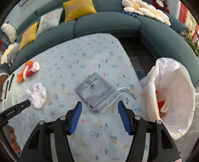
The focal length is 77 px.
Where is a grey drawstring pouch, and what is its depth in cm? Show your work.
Pixel: (98, 92)
Opposite edges: (87, 102), (108, 82)
Size in the image = √((108 − 87)² + (102 − 82)²) = 29 px
Real size ≈ 7.5 cm
Depth = focal length × real size / size in the image = 77 × 7.5 / 29 = 19.9 cm
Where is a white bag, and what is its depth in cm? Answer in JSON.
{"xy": [37, 95], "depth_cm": 19.2}
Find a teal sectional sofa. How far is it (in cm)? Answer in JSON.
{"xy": [105, 25], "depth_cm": 56.1}
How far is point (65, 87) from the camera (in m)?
0.21
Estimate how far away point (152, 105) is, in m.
0.14
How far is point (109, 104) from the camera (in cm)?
17.3
